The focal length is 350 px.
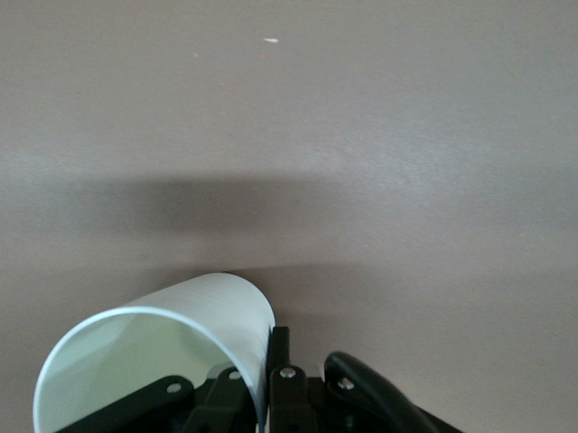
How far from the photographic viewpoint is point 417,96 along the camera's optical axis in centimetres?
17.7

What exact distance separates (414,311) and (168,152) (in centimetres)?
15.6

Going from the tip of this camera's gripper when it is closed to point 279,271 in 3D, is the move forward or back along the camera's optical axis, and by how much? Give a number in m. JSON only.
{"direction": "forward", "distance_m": 0.023}

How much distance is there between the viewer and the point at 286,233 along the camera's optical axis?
185 mm

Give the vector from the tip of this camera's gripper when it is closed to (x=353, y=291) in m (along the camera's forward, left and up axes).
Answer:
(0.022, -0.044, 0.020)

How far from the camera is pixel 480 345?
0.187m

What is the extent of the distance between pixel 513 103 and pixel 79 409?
0.779ft

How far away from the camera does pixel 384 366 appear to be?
0.621 ft

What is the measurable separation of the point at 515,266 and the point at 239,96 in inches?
6.68

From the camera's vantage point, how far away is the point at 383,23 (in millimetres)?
175

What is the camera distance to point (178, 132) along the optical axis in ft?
0.597

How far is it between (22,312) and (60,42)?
147 millimetres

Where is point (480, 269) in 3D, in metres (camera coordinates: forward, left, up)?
(0.184, -0.100, -0.027)

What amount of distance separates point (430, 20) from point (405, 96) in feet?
0.130

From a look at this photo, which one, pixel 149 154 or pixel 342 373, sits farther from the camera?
pixel 149 154

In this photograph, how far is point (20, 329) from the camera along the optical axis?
193 millimetres

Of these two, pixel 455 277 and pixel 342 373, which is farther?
pixel 455 277

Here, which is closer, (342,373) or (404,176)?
(342,373)

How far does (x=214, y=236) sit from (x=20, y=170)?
0.110 m

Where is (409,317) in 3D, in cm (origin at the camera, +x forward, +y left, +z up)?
(18.7, -6.3, -5.4)

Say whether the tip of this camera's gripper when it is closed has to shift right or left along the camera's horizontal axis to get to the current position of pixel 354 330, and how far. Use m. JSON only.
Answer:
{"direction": "right", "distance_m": 0.045}

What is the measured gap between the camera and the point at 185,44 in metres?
0.178

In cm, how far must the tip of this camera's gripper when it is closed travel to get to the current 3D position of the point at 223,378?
5.0

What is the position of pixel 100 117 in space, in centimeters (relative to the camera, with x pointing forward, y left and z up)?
(18.2, 10.0, 5.3)

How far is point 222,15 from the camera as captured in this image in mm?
177
